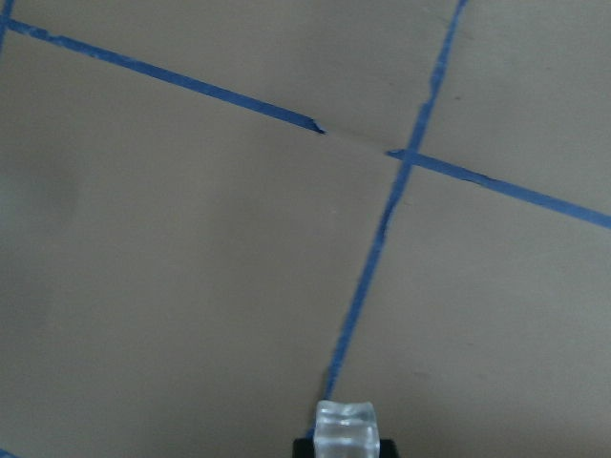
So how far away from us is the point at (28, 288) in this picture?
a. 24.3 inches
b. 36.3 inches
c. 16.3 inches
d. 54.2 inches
c.

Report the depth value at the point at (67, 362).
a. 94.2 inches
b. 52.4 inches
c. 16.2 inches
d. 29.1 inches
c.

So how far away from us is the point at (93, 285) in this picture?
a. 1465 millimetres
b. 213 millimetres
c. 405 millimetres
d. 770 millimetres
c.

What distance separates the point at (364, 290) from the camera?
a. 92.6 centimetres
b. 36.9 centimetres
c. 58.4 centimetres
b.

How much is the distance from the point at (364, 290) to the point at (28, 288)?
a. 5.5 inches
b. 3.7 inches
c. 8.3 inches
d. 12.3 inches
d.

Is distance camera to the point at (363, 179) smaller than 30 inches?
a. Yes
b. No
a.

